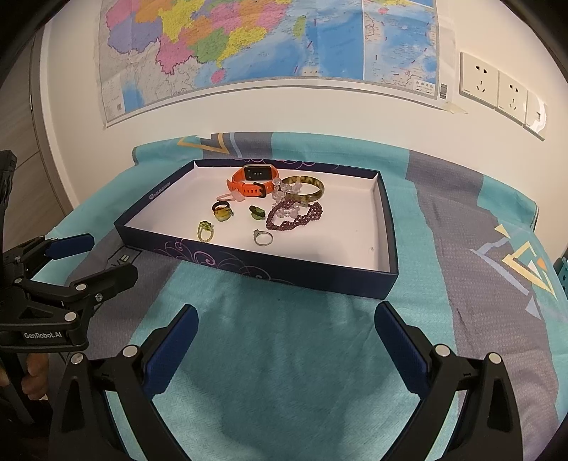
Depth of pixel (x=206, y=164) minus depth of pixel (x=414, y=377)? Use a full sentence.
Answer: With pixel (x=414, y=377) set to zero depth, pixel (x=206, y=164) sits at 10.6 inches.
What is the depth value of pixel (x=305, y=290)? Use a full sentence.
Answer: In this image, the depth of pixel (x=305, y=290) is roughly 6.7 inches.
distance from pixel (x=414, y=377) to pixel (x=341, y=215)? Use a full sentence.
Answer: Pixel (x=414, y=377) and pixel (x=341, y=215) are 7.8 inches apart.
